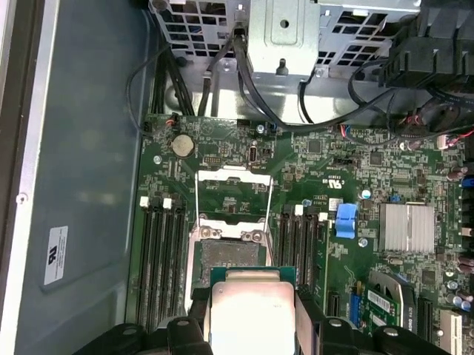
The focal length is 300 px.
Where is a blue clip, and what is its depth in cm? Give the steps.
Pixel: (346, 212)
Opposite edges: (344, 237), (346, 203)
Span in pixels = √((346 - 344)² + (237 - 203)²) = 34 px
True span ≈ 3.0 cm
Depth = focal length × true span / span in pixels = 300 × 3.0 / 34 = 26.5 cm
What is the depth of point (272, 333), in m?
0.146
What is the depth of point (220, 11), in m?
0.219
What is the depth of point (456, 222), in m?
0.268
